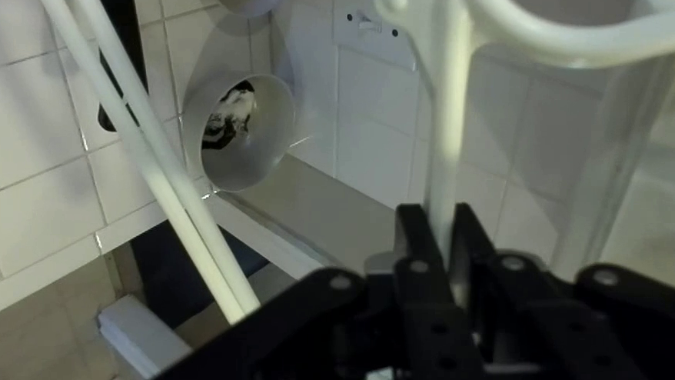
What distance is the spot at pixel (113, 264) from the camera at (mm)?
1944 mm

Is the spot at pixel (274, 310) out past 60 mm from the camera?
yes

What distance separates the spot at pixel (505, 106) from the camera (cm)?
52.0 cm

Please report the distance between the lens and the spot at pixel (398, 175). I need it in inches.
25.8 in

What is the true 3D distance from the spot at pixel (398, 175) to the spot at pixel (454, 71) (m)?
0.517 m

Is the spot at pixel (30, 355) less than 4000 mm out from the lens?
yes

